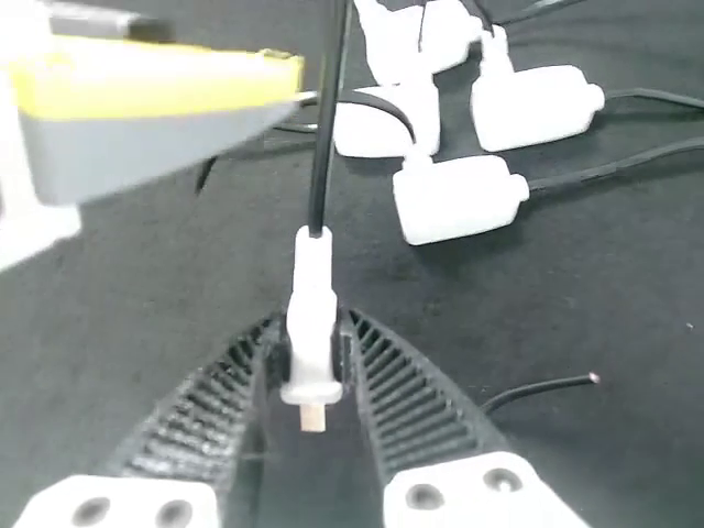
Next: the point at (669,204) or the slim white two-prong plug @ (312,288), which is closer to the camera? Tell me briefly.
Closer: the slim white two-prong plug @ (312,288)
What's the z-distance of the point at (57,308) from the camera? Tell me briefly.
About 243 millimetres from the camera.
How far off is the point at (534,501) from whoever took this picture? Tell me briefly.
Looks like 72 millimetres.
